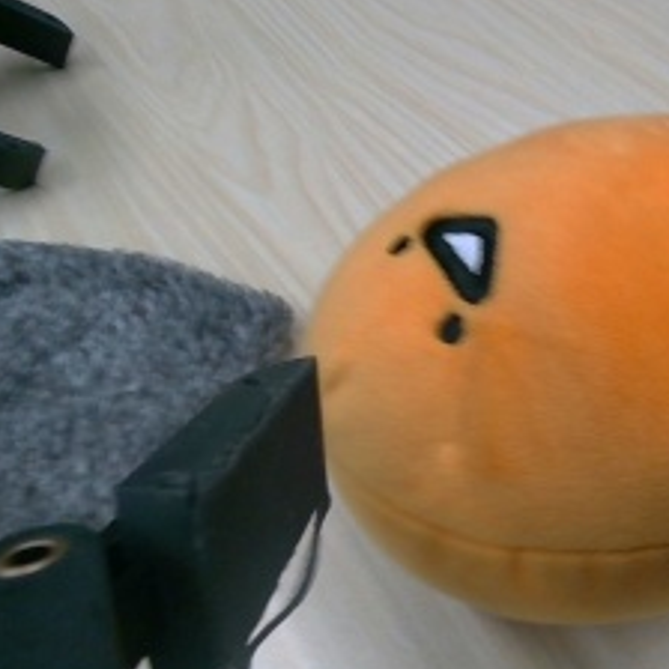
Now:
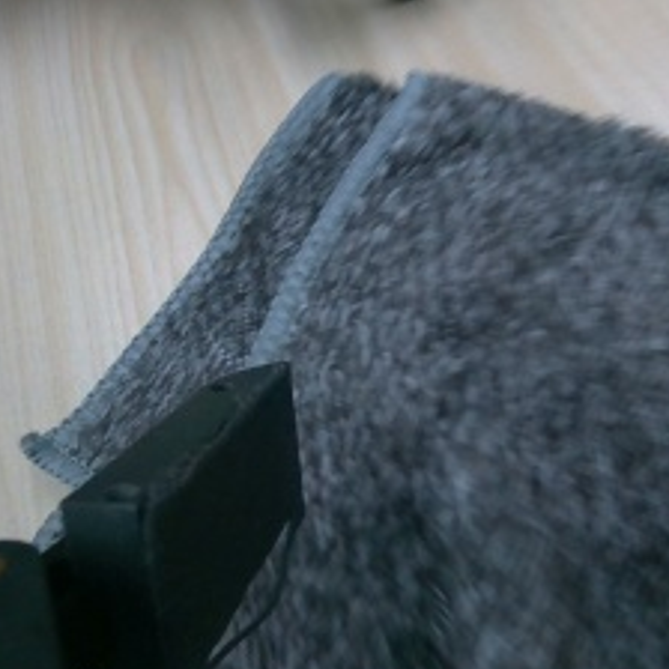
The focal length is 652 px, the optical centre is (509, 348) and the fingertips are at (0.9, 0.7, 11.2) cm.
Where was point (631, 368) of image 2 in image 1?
[106, 404]
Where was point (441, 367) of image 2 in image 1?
out of view
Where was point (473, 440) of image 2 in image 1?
out of view
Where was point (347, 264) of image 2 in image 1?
out of view
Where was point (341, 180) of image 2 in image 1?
out of view
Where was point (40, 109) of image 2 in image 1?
out of view
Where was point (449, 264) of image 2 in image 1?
out of view
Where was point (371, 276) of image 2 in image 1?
out of view
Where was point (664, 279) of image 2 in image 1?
[142, 345]
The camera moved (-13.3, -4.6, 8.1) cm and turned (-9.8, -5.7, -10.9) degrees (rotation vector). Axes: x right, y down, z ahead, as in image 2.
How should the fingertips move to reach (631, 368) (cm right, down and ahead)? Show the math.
Same point in image 1: (106, 404)
Lens distortion: small
Corrected for the turn = (106, 404) rotated by (9.8, 5.7, 10.9) degrees = (194, 225)
Disparity in x = 194 - 631 = -437 px
Pixels from centre = 194 - 509 = -315 px
Depth = (focal length * move right - pixels from centre * move ahead) / disparity = (652 * (-13.3) - (-315) * 8.1) / (-437) = (-8671.6 - (-2551.5)) / (-437) = -6120.1 / (-437) = 14.0 cm
Right of the camera = (x - centre x) * depth / focal length = (631 - 509) * 14.0 / 652 = 2.6 cm
Down from the camera = (y - centre y) * depth / focal length = (368 - 348) * 14.0 / 652 = 0.4 cm
From the fingertips = (right, down, depth) - fingertips = (2.6, 0.4, 14.0) - (0.9, 0.7, 11.2) = (1.7, -0.3, 2.8) cm
Would the fingertips close on that exact spot? no
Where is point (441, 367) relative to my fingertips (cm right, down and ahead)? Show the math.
Same point in image 1: out of view, so can't triangulate
Depth: about 13.7 cm
Right of the camera = (x - centre x) * depth / focal length = (441 - 509) * 13.7 / 652 = -1.4 cm
Down from the camera = (y - centre y) * depth / focal length = (367 - 348) * 13.7 / 652 = 0.4 cm
From the fingertips = (right, down, depth) - fingertips = (-1.4, 0.4, 13.7) - (0.9, 0.7, 11.2) = (-2.3, -0.3, 2.5) cm
Would the fingertips close on that exact spot? no
